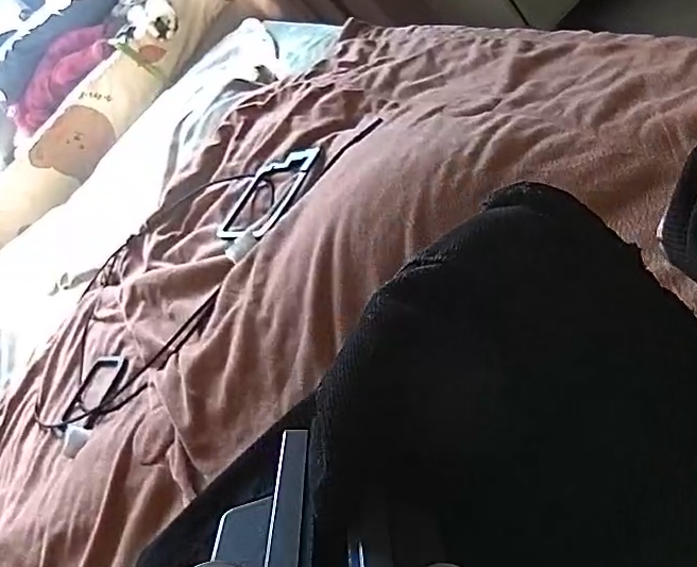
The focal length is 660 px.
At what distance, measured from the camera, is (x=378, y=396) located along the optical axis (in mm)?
109

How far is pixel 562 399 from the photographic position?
0.120m

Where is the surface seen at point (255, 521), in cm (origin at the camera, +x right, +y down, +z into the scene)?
(-1.3, 3.4, 9.2)

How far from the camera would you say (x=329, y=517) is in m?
0.096

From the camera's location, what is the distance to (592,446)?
0.117m

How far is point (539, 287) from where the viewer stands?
5.05 inches

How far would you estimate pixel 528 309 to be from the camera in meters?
0.125

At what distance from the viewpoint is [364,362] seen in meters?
0.112

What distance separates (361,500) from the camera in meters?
0.098

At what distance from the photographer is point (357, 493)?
0.326 feet

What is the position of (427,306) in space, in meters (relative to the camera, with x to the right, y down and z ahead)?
(0.014, 0.004, 0.121)

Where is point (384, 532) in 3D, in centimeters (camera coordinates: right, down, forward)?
(0.5, 3.4, 8.9)
